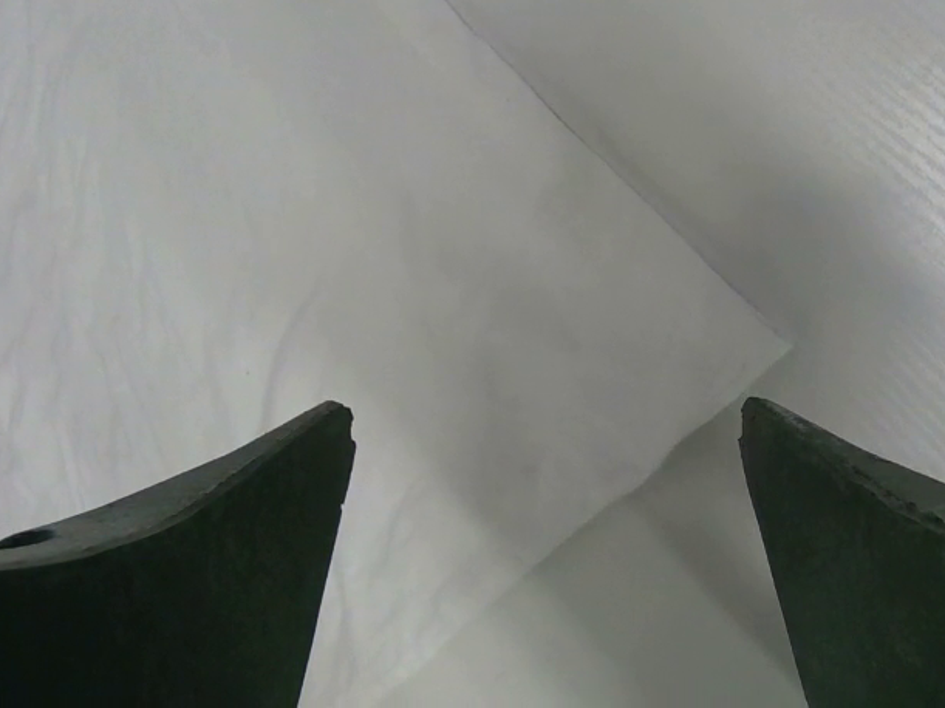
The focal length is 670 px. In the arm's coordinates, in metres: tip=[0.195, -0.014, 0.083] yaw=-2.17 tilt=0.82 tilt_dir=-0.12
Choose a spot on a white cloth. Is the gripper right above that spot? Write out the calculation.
White cloth: at (249, 206)
Where the gripper would land: (648, 356)
Gap right in the picture ≈ -0.169 m
Gap up in the picture ≈ 0.049 m
Picture right, in the arm's axes = (cos(yaw), sin(yaw)) = (cos(-2.17), sin(-2.17)) = (-0.564, -0.826)
Picture up, in the arm's axes = (-sin(yaw), cos(yaw)) = (0.826, -0.564)
Move = gap right * picture right + gap up * picture up = -0.169 * (-0.564, -0.826) + 0.049 * (0.826, -0.564) = (0.136, 0.112) m
Goal = tip + move = (0.195, -0.014) + (0.136, 0.112) = (0.331, 0.098) m
Distance to move = sqrt(0.136^2 + 0.112^2) = 0.176 m
Lined up (within 0.02 m)? 0.176 >= 0.02, so no
